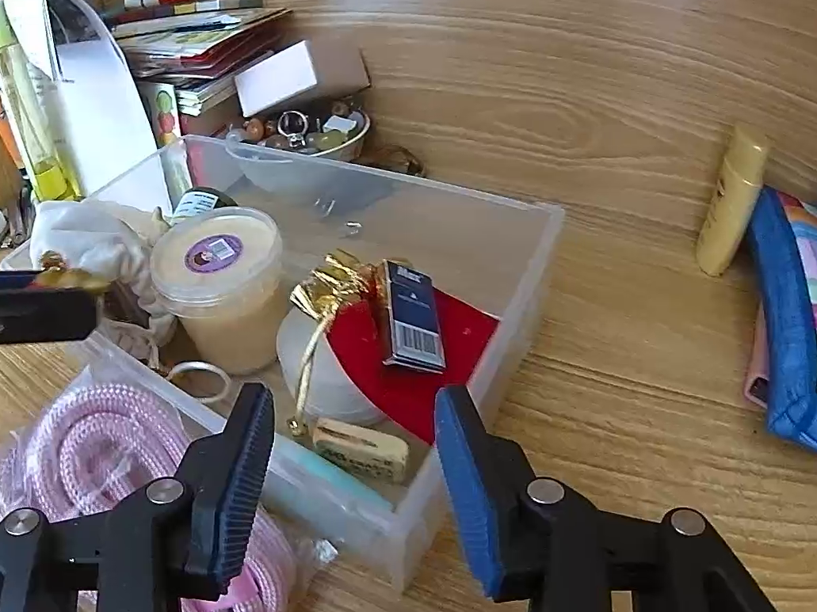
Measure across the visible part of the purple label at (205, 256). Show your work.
True size ≈ 2.9 cm
Opposite edges: (185, 263), (242, 244)
Apparent size = √((242 − 185)² + (263 − 244)²) = 60 px
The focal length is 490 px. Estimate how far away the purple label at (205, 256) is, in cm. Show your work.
Distance = focal length × true size ÷ apparent size = 490 × 2.9 ÷ 60 = 23.7 cm
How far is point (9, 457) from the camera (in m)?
0.125
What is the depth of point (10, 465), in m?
0.124
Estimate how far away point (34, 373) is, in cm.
26.6
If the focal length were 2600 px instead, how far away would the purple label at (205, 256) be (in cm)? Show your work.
Distance = focal length × true size ÷ apparent size = 2600 × 2.9 ÷ 60 = 125.7 cm
